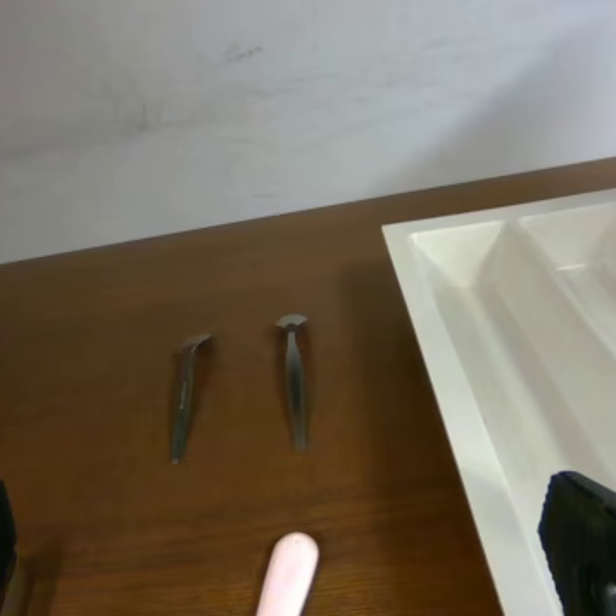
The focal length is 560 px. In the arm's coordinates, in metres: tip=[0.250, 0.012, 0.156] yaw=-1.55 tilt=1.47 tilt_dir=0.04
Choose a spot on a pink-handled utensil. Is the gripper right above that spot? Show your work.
Pink-handled utensil: at (292, 565)
Where the gripper would land: below the picture
Error right in the picture ~ -0.022 m
Error up in the picture ~ 0.092 m
Picture right, in the arm's axes = (cos(yaw), sin(yaw)) = (cos(-1.55), sin(-1.55)) = (0.021, -1.000)
Picture up, in the arm's axes = (-sin(yaw), cos(yaw)) = (1.000, 0.021)
Move = error right * picture right + error up * picture up = -0.022 * (0.021, -1.000) + 0.092 * (1.000, 0.021) = (0.092, 0.024) m
Goal = tip + move = (0.250, 0.012) + (0.092, 0.024) = (0.342, 0.036) m
Distance to move = sqrt(0.092**2 + 0.024**2) = 0.095 m
Lined up (within 0.02 m)? 0.095 >= 0.02, so no
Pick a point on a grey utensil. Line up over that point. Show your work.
Grey utensil: at (289, 323)
Where the gripper would land: below the picture
Error right in the picture ~ -0.022 m
Error up in the picture ~ 0.297 m
Picture right, in the arm's axes = (cos(yaw), sin(yaw)) = (cos(-1.55), sin(-1.55)) = (0.021, -1.000)
Picture up, in the arm's axes = (-sin(yaw), cos(yaw)) = (1.000, 0.021)
Move = error right * picture right + error up * picture up = -0.022 * (0.021, -1.000) + 0.297 * (1.000, 0.021) = (0.297, 0.028) m
Goal = tip + move = (0.250, 0.012) + (0.297, 0.028) = (0.547, 0.040) m
Distance to move = sqrt(0.297**2 + 0.028**2) = 0.298 m
Lined up already (within 0.02 m)? 0.298 >= 0.02, so no
